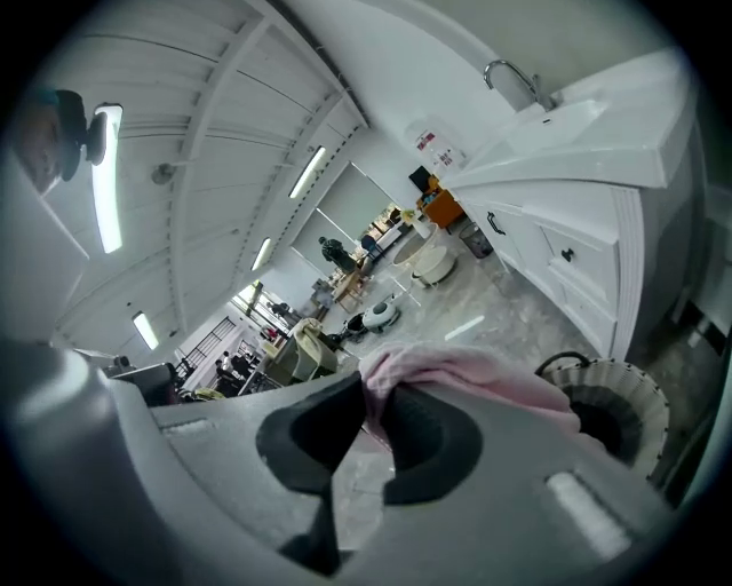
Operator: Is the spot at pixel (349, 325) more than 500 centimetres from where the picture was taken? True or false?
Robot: False
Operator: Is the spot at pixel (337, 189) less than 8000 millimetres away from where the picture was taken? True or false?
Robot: True
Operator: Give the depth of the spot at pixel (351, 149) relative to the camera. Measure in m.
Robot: Around 4.072 metres
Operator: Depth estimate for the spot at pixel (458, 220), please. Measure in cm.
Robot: Around 253.5 centimetres
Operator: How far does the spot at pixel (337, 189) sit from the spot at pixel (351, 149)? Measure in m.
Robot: Around 1.234 metres
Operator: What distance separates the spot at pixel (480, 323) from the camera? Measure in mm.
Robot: Around 1027 millimetres
